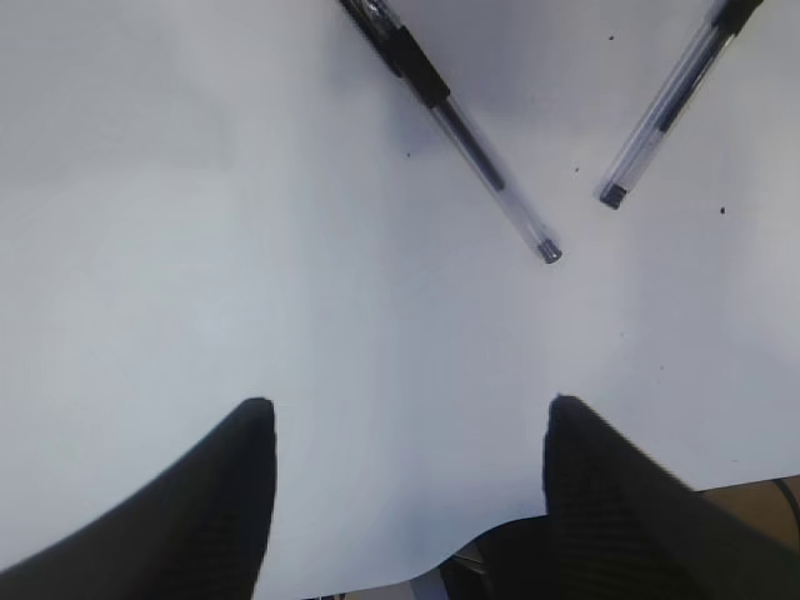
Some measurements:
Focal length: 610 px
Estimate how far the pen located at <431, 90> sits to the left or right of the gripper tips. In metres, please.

0.009 m to the right

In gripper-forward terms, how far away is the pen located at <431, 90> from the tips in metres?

0.145 m

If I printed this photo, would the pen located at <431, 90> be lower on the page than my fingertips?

no

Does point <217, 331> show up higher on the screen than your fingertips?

yes

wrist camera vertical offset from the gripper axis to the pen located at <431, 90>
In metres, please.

0.056 m up

